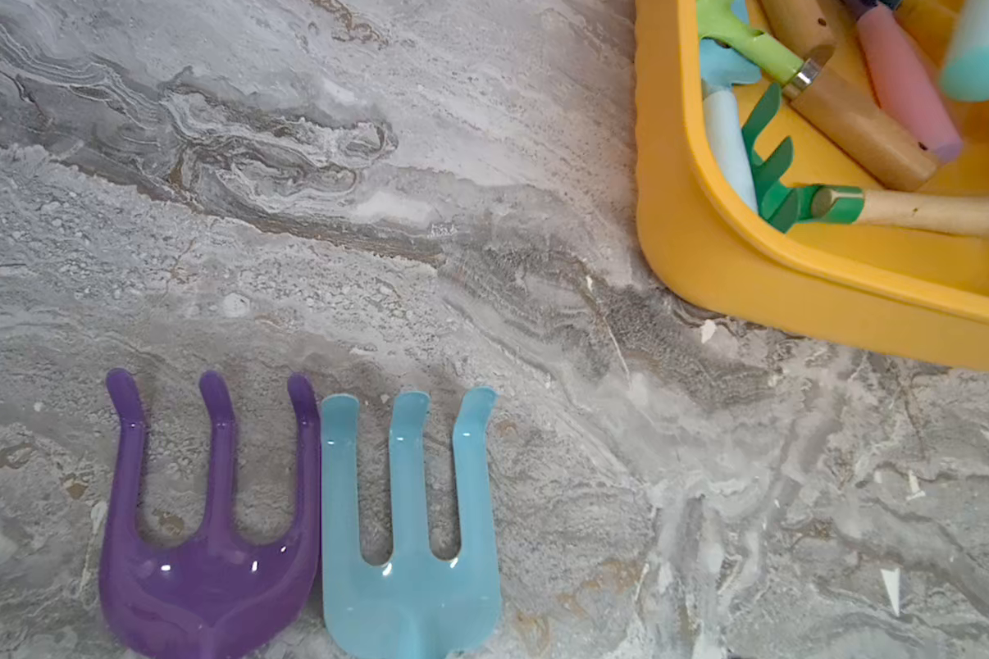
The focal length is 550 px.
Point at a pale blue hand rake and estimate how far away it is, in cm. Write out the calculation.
Pixel: (412, 608)
Edge pixels: (326, 625), (497, 621)
Span in pixels = √((497 − 326)² + (625 − 621)²) = 171 px
Physical span ≈ 5.9 cm
Distance from the camera = focal length × physical span ÷ span in pixels = 550 × 5.9 ÷ 171 = 19.0 cm
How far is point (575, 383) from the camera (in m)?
0.24
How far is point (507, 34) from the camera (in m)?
0.30
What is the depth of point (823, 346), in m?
0.27
